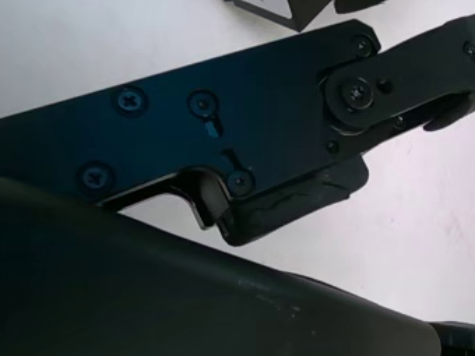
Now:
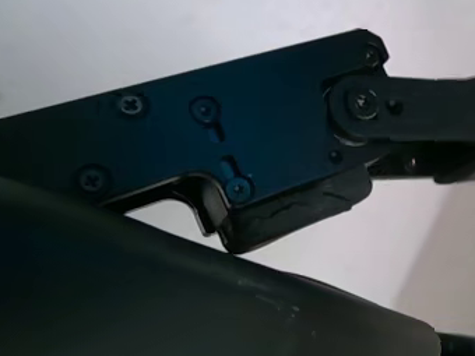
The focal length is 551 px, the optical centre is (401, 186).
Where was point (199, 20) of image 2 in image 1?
hidden
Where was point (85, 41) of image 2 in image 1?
hidden
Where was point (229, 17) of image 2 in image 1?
hidden
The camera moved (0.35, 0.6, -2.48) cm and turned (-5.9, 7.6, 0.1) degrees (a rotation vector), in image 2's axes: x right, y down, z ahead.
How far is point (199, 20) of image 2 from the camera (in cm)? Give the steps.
Same point in image 1: hidden, so can't triangulate
Depth ≈ 31.0 cm
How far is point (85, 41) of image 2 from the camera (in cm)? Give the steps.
Same point in image 1: hidden, so can't triangulate
Depth ≈ 25.6 cm
